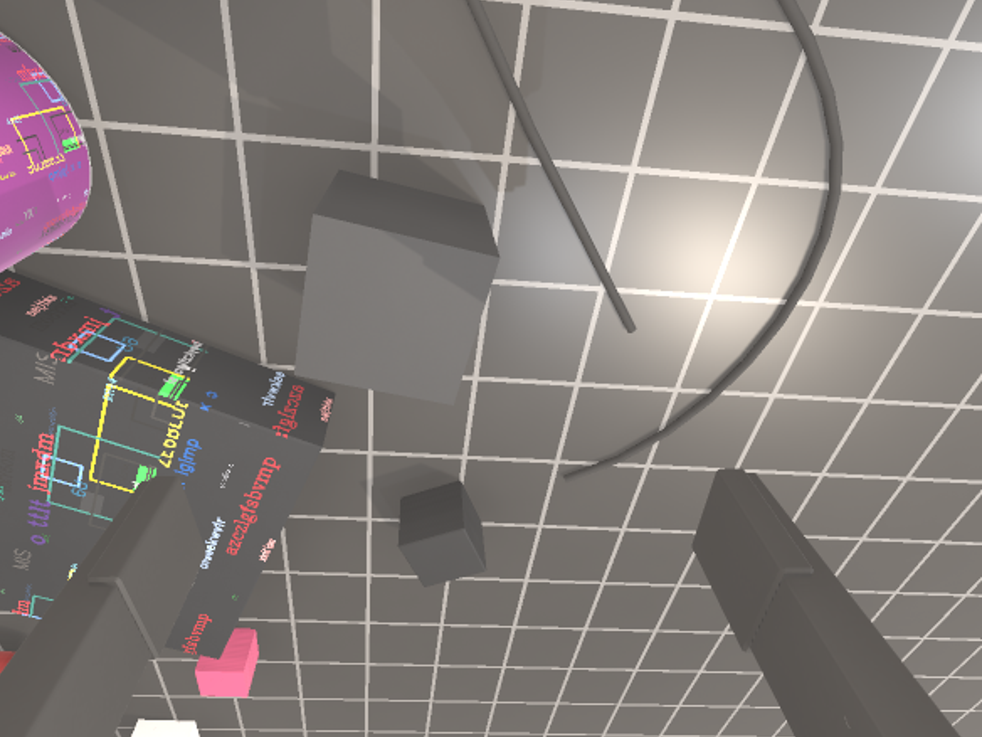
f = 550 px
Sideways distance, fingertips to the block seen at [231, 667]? Left: 0.111 metres.
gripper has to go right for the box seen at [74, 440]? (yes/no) No.
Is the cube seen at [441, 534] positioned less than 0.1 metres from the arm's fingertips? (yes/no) No.
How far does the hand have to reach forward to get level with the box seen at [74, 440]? ~0.071 metres.
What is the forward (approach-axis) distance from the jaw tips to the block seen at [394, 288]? ~0.060 metres.
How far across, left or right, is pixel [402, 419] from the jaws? Left: 0.017 metres.
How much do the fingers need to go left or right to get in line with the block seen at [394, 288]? Left: 0.014 metres.
